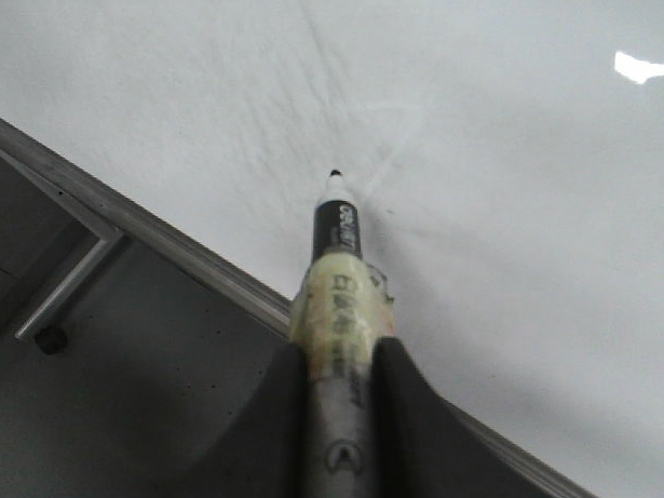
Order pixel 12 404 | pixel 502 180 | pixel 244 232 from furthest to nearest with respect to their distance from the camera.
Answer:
pixel 12 404, pixel 244 232, pixel 502 180

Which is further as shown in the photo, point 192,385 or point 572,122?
point 192,385

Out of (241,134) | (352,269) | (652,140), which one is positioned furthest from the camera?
(241,134)

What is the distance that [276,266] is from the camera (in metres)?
0.258

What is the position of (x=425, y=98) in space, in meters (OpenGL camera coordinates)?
(0.034, 0.054, -0.189)

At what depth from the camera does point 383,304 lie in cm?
13.0

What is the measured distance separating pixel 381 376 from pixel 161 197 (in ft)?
0.731

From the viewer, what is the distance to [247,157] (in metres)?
0.245

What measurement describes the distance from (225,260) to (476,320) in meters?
0.135

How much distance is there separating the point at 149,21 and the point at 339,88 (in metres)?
0.106

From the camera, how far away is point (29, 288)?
1.280m

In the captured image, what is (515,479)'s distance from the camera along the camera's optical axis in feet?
0.219

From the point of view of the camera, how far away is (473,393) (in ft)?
0.725

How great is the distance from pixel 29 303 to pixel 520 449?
4.401 feet

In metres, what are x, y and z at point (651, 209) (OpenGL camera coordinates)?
(0.098, 0.012, -0.162)

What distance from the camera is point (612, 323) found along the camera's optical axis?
0.180m

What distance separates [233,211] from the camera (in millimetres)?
262

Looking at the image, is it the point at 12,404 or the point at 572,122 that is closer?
the point at 572,122

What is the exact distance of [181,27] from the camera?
9.39 inches

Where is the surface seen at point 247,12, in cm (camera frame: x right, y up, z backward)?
(-3.5, 9.7, -21.7)

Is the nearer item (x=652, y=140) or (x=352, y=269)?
(x=352, y=269)

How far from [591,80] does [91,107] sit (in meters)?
0.251

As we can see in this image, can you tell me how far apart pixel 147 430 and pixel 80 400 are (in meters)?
0.183
